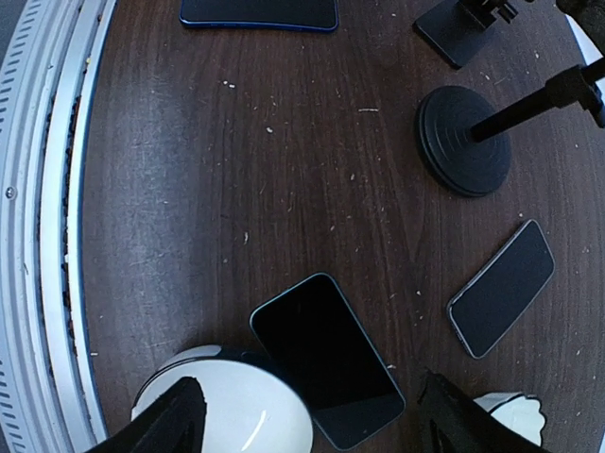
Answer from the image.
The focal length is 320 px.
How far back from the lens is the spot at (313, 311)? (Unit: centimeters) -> 23.2
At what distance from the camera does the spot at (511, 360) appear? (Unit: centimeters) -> 27.1
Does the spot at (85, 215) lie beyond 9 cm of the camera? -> Yes.
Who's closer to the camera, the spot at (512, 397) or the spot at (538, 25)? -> spot at (512, 397)
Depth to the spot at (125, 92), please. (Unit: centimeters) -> 22.5
